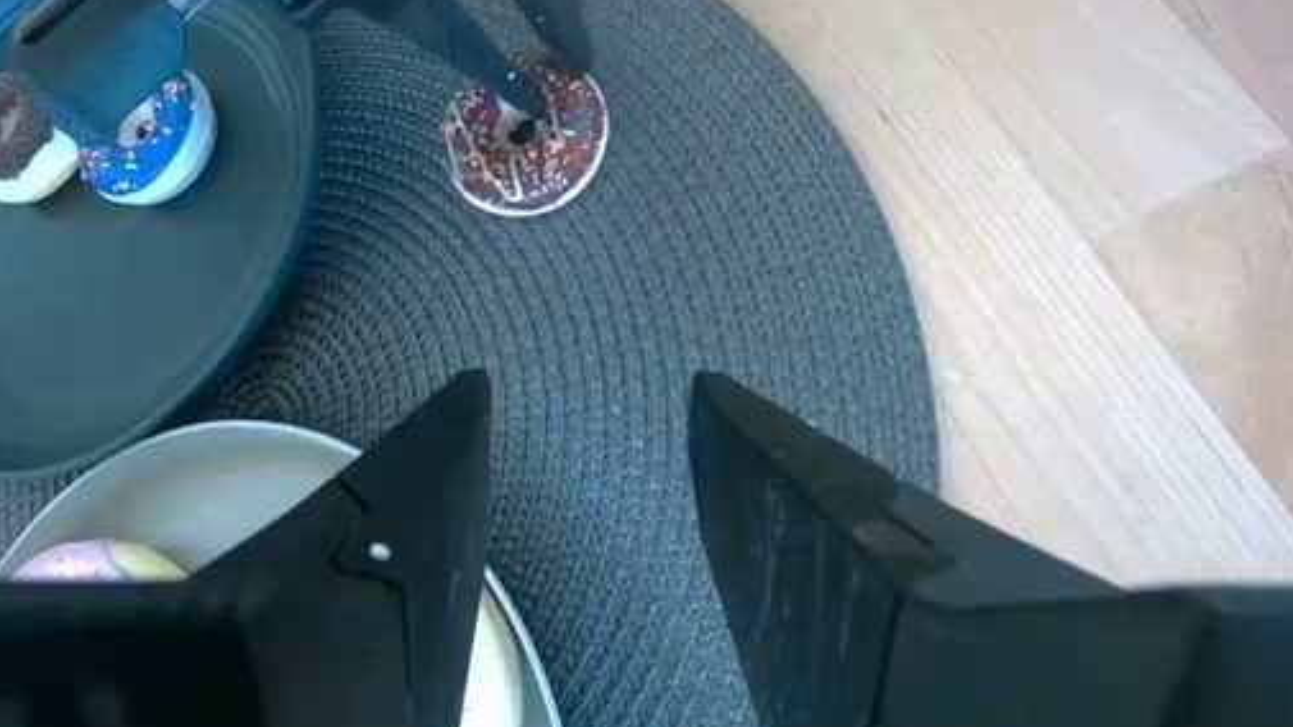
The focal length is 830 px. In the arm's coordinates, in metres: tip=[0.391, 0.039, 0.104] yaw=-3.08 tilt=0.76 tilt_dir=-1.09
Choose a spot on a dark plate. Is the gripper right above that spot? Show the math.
Dark plate: pixel (44, 318)
Where the gripper would land: (725, 489)
Gap right in the picture ≈ -0.228 m
Gap up in the picture ≈ 0.062 m
Picture right, in the arm's axes = (cos(yaw), sin(yaw)) = (cos(-3.08), sin(-3.08)) = (-0.998, -0.062)
Picture up, in the arm's axes = (-sin(yaw), cos(yaw)) = (0.062, -0.998)
Move = gap right × picture right + gap up × picture up = -0.228 × (-0.998, -0.062) + 0.062 × (0.062, -0.998) = (0.231, -0.048) m
Goal = tip + move = (0.391, 0.039) + (0.231, -0.048) = (0.622, -0.009) m
Distance to move = √(0.231² + (-0.048)²) = 0.236 m
Lined up (within 0.02 m)? 0.236 ≥ 0.02, so no
